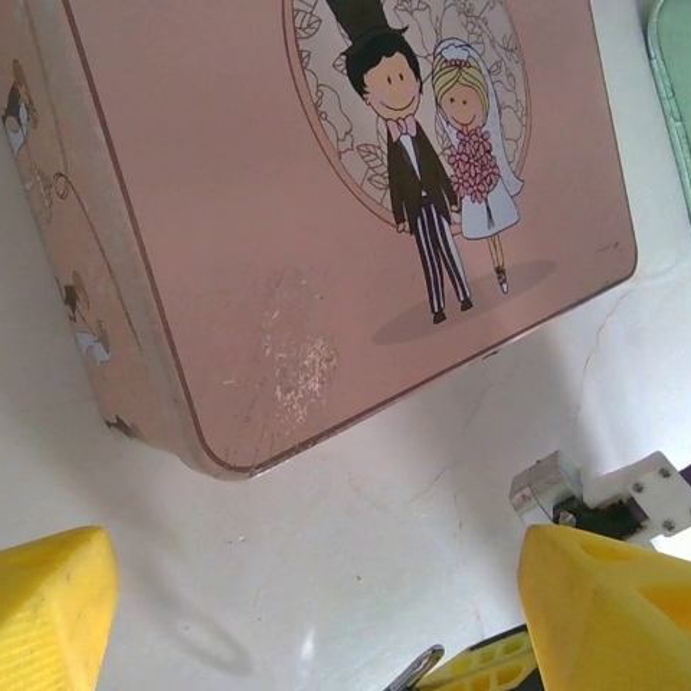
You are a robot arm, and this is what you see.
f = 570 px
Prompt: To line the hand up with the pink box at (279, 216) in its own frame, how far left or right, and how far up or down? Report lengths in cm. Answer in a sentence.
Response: In the end effector's frame, pointing the fingers straight at the pink box at (279, 216) calls for a shift of 1.0 centimetres left and 3.4 centimetres up.

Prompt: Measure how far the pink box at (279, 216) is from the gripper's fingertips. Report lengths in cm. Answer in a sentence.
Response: The Euclidean distance from the gripper fingertips to the pink box is 9.4 centimetres.

